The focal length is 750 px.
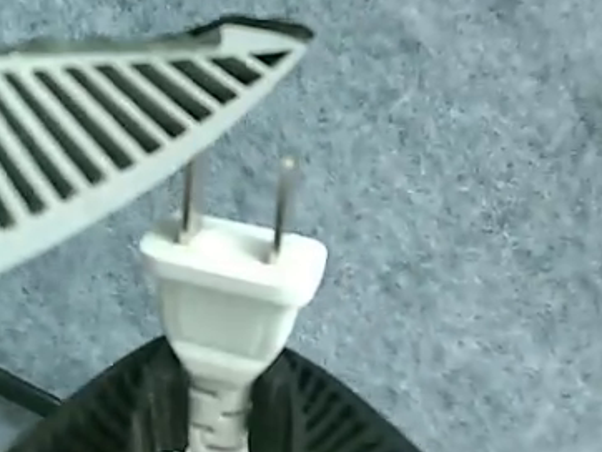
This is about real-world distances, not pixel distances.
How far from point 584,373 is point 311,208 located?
0.08 m

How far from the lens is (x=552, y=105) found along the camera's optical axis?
0.685 feet

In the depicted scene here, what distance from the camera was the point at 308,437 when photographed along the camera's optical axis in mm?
106

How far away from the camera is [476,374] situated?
0.19 metres

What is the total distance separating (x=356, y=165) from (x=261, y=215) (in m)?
0.03

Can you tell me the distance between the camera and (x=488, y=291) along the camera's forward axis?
0.20 m

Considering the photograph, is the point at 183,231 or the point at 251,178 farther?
the point at 251,178

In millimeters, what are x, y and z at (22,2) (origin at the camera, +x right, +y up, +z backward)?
(-74, 59, -199)

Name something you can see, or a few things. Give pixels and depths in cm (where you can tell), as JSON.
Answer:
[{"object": "plug", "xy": [230, 278], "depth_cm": 10.6}, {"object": "prongs", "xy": [281, 203]}]

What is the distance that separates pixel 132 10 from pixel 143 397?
0.12 metres

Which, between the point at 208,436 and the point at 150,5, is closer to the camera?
the point at 208,436

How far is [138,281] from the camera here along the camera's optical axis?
0.19 meters

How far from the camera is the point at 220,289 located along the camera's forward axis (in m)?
0.11

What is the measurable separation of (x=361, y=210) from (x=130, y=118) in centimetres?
11.5

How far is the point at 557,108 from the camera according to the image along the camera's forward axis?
0.21m

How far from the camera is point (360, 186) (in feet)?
0.66

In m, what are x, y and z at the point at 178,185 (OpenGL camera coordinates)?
(-0.031, 0.010, -0.191)
